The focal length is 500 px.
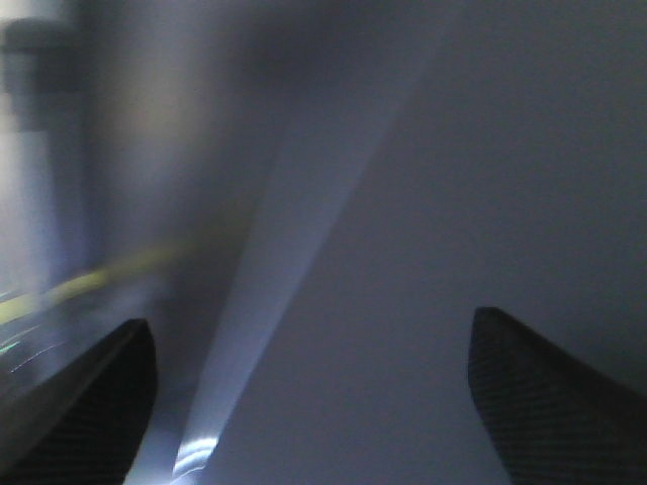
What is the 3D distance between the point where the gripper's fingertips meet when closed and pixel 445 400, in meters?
0.18

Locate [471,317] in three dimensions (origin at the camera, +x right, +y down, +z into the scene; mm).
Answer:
(80, 48, 248)

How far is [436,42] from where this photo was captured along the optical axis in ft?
0.72

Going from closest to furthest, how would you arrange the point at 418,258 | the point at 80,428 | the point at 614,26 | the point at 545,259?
the point at 80,428 < the point at 614,26 < the point at 545,259 < the point at 418,258

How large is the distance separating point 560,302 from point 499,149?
0.07 meters

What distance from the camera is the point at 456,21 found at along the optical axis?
0.21 m

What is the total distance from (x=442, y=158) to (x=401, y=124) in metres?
0.03

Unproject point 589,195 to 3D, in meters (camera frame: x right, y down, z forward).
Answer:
(0.115, -0.010, 0.207)

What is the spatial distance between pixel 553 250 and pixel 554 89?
0.07m

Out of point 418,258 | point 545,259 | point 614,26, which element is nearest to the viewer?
point 614,26

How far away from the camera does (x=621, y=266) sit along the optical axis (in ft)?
0.68

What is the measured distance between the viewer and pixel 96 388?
88 millimetres

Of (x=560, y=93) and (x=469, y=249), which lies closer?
(x=560, y=93)

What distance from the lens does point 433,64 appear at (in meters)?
0.22

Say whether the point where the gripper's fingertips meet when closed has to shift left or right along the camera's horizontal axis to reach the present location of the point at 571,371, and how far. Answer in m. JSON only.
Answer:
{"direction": "right", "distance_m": 0.045}

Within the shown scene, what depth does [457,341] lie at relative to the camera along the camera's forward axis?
0.853 feet

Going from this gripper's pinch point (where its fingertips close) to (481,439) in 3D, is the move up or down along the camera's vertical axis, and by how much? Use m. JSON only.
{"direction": "down", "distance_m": 0.029}

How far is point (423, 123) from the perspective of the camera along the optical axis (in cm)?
23.2

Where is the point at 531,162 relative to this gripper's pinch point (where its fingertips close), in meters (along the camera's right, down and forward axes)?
(0.095, -0.055, 0.095)

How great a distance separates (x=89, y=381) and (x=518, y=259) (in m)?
0.19

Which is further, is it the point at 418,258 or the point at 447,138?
the point at 418,258

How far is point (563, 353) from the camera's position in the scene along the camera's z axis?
0.306 feet

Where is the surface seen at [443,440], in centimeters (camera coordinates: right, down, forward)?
(7.5, 12.5, 28.5)

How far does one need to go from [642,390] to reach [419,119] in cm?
13.7

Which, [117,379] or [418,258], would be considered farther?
[418,258]

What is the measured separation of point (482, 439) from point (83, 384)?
0.10 meters

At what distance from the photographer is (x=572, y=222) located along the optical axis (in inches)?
8.42
